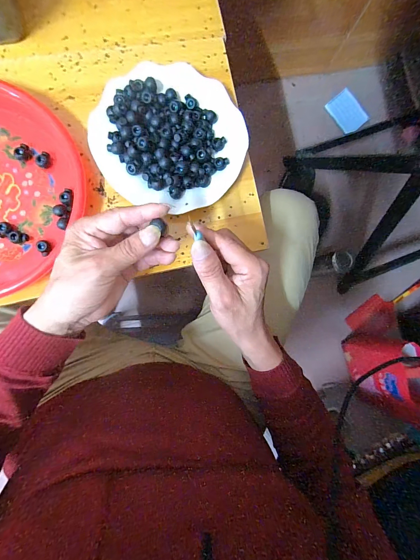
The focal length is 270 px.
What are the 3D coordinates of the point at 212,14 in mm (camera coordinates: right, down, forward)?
(4, -364, 374)

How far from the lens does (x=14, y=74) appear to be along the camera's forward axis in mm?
353

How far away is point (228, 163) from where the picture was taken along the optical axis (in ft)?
1.134

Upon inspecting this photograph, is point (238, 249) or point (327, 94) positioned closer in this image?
point (238, 249)

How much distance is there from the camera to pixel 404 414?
69.5cm

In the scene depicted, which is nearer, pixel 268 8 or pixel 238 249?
pixel 238 249

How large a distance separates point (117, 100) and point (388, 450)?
0.831 metres

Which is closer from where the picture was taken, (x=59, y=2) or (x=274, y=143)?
(x=59, y=2)

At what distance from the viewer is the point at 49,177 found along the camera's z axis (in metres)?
0.346

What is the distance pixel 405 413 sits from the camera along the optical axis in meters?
0.692

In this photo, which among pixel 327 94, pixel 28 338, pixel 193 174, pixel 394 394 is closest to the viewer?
pixel 28 338

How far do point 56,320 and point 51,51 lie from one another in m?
0.353

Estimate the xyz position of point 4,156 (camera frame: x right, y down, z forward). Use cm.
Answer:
(-25.0, -15.1, 34.3)

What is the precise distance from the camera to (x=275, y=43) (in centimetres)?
79.5

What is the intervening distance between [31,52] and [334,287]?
36.13 inches

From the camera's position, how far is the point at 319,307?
96.7 centimetres

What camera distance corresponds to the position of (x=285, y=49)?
2.656 ft

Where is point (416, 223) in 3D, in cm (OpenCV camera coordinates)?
(61.5, -16.7, 76.6)

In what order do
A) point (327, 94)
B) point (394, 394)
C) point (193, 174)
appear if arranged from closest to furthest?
point (193, 174)
point (394, 394)
point (327, 94)

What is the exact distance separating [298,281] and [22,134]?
0.420 metres

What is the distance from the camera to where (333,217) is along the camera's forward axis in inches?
33.98

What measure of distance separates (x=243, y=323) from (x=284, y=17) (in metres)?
0.925

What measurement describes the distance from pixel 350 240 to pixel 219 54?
2.102ft
